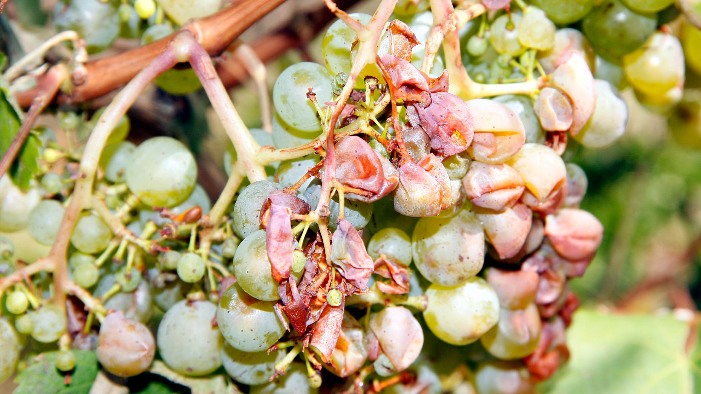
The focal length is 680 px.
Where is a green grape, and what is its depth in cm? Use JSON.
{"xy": [461, 310], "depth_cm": 14.1}
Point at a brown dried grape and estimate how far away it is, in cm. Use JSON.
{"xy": [495, 132], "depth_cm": 12.7}
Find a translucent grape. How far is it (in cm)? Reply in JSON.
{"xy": [448, 248], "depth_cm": 13.4}
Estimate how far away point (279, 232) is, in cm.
11.0
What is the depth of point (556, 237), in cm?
15.5
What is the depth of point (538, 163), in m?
0.14
